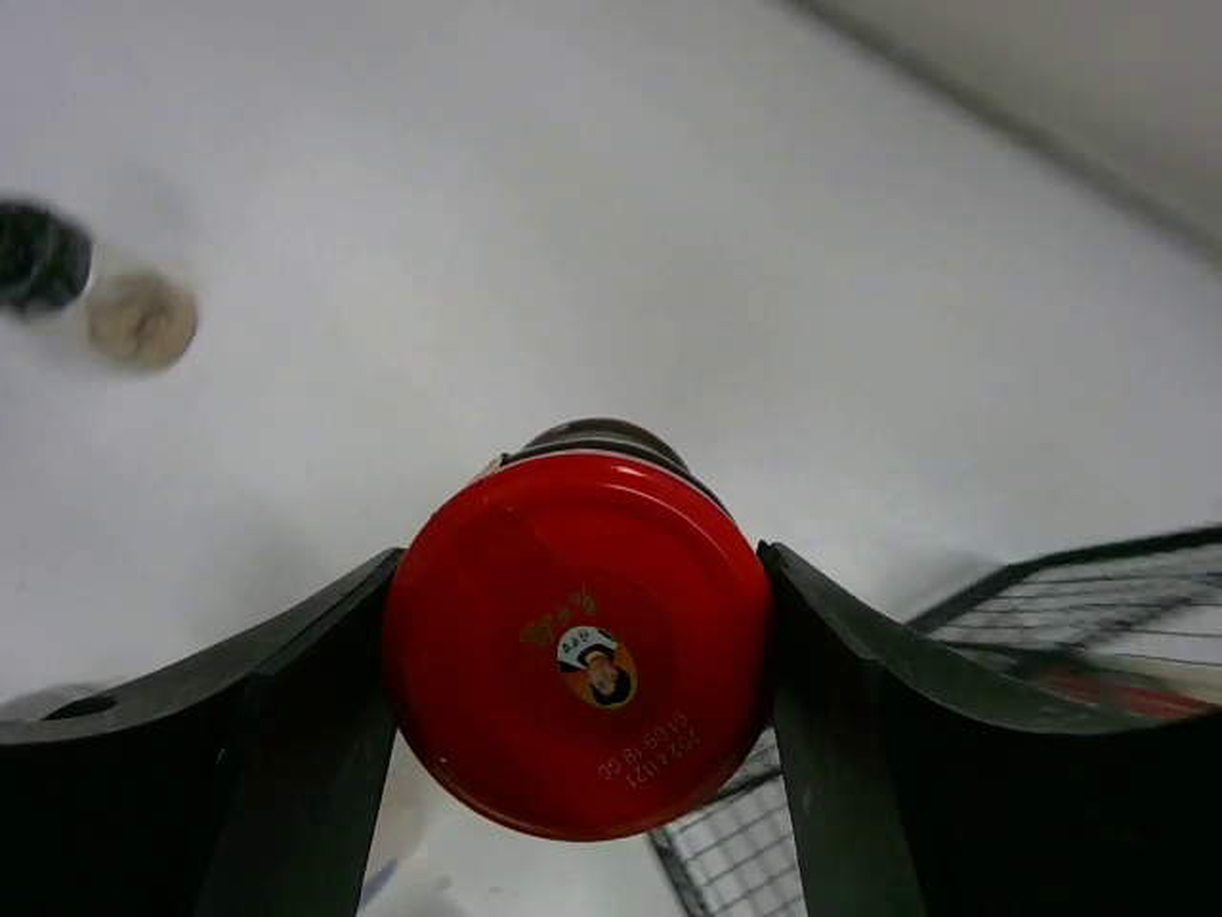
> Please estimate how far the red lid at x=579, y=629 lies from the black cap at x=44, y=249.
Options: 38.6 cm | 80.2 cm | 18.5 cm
38.6 cm
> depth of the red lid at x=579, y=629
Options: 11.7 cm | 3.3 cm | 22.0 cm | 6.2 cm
11.7 cm
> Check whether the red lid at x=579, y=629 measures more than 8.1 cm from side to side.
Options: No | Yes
No
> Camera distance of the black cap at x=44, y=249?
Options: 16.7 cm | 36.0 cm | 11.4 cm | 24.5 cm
36.0 cm
